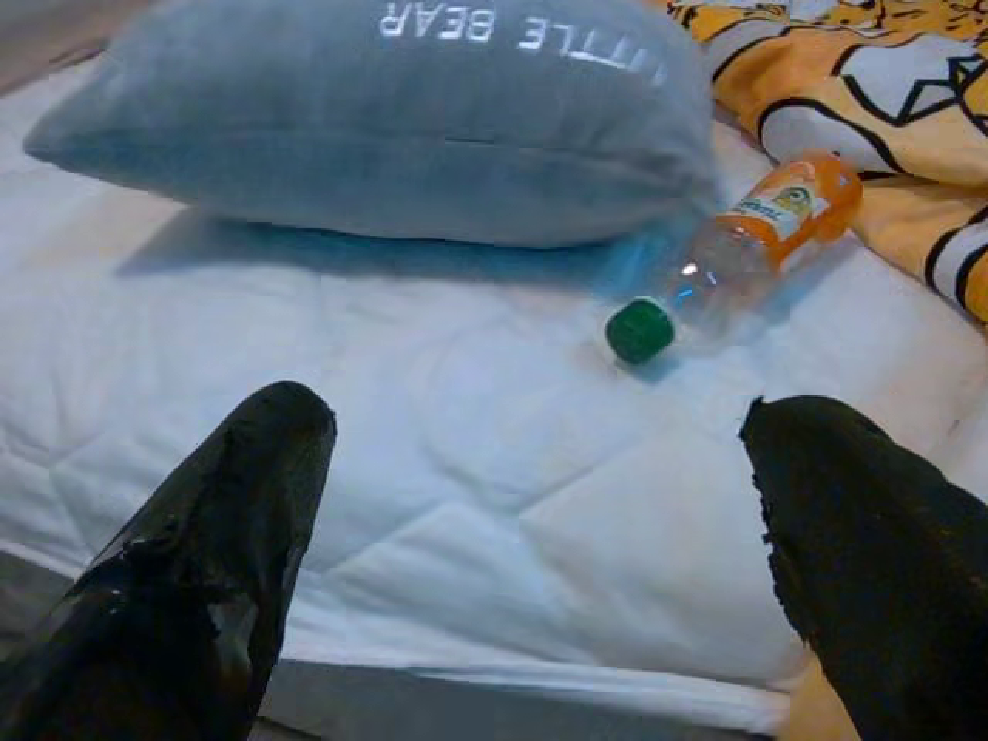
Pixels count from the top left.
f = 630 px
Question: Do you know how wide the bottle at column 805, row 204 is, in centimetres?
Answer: 5.2 centimetres.

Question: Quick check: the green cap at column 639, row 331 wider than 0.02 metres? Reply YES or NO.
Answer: YES.

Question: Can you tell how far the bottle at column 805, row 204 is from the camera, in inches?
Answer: 13.5 inches.

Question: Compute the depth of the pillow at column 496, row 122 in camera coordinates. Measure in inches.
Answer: 12.4 inches.

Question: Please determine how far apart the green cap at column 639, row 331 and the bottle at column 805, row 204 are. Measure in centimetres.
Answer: 12.7 centimetres.

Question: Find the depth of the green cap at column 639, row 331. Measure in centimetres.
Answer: 31.0 centimetres.

